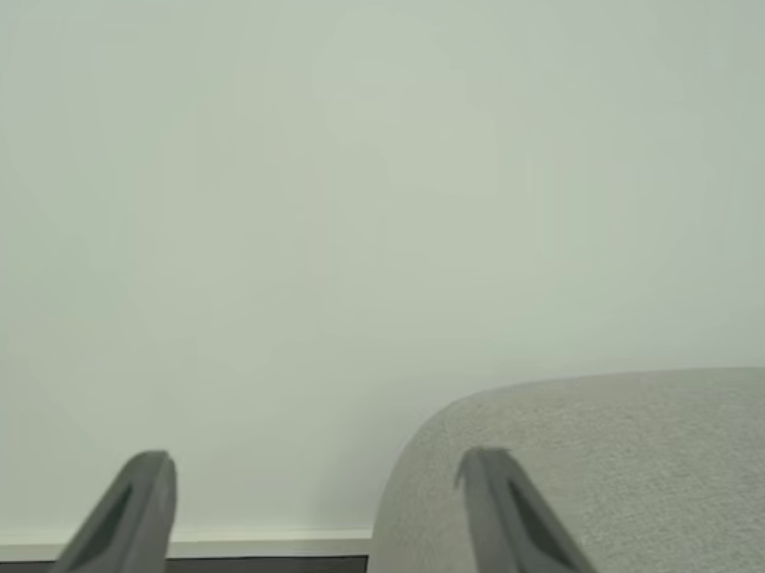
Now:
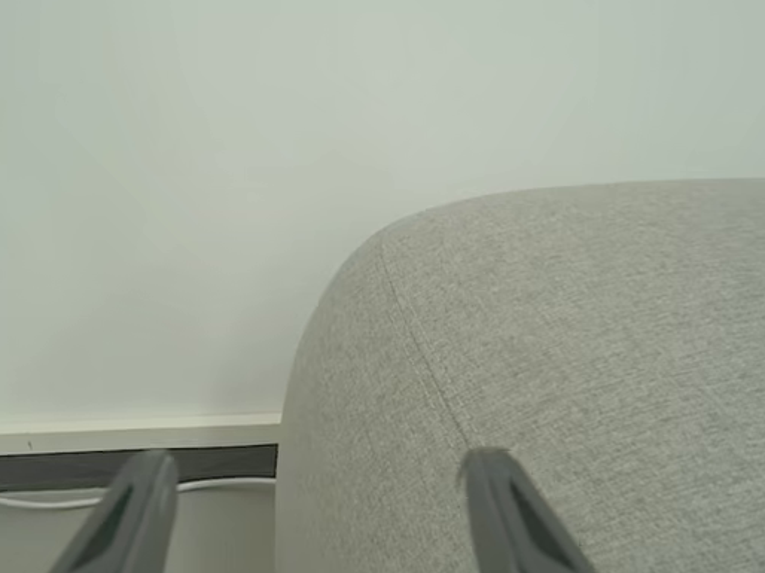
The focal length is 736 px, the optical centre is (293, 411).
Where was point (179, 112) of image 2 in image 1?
[298, 308]
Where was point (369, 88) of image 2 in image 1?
[440, 290]
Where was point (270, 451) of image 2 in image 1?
[361, 561]
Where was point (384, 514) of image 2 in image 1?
out of view
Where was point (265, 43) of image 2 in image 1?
[363, 262]
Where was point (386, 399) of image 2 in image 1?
[450, 532]
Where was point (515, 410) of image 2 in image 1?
hidden
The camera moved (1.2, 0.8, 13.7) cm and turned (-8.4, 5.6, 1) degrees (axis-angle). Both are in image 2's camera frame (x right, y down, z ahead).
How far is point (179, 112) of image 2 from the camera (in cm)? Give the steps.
Same point in image 1: (298, 308)
Lens distortion: small
Corrected for the turn = (298, 308) rotated by (8.4, -5.6, -1) degrees = (222, 195)
Parallax in y = 195 - 112 = 83 px
Pixels from centre = 195 - 411 = -216 px
Depth = (focal length · move down - pixels from centre · move ahead) / parallax = (736 · 0.8 - (-216) · 13.7) / 83 = (588.8 - (-2959.2)) / 83 = 3548 / 83 = 42.7 cm
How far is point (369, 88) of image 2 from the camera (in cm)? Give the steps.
Same point in image 1: (440, 290)
Lens distortion: small
Corrected for the turn = (440, 290) rotated by (8.4, -5.6, -1) degrees = (367, 176)
Parallax in y = 176 - 88 = 88 px
Pixels from centre = 176 - 411 = -235 px
Depth = (focal length · move down - pixels from centre · move ahead) / parallax = (736 · 0.8 - (-235) · 13.7) / 88 = (588.8 - (-3219.5)) / 88 = 3808.3 / 88 = 43.3 cm
